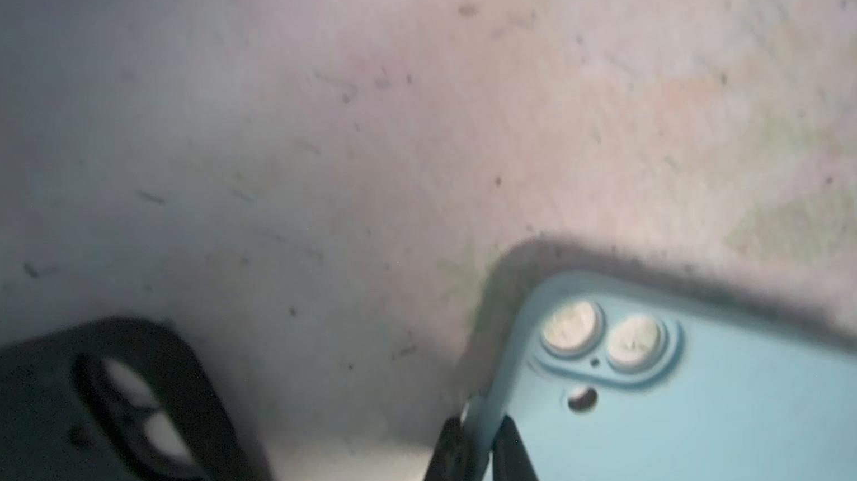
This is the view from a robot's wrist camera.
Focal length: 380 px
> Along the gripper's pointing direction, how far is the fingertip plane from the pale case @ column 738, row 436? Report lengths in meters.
0.005
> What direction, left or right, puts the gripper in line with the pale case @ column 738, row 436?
right
